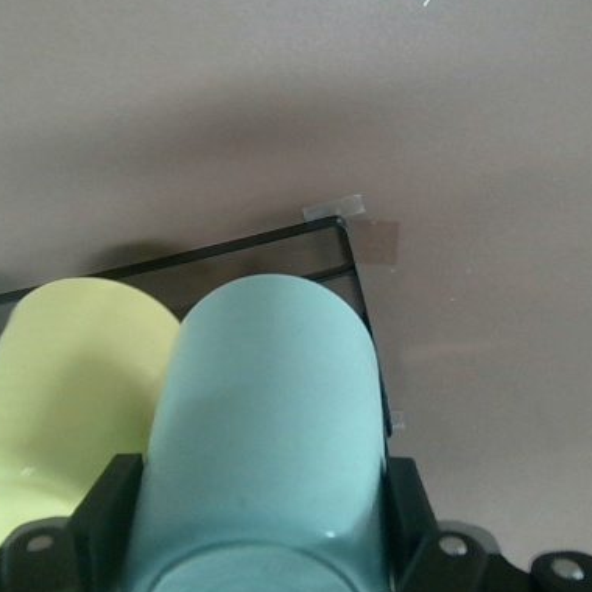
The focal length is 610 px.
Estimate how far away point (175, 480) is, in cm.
13.1
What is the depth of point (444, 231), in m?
0.309
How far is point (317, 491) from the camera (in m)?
0.128
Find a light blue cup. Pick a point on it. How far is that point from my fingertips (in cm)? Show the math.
Where the fingertips would meet: at (268, 485), depth ≈ 16.4 cm
Light blue cup: at (257, 536), depth ≈ 12.0 cm
Forward = object depth - fingertip depth = 12.0 - 16.4 = -4.4 cm
Right of the fingertips ≈ 0.1 cm
Down from the fingertips ≈ -0.6 cm
Total distance = √(forward² + right² + down²) = √((-4.4)² + 0.1² + (-0.6)²) = 4.4 cm
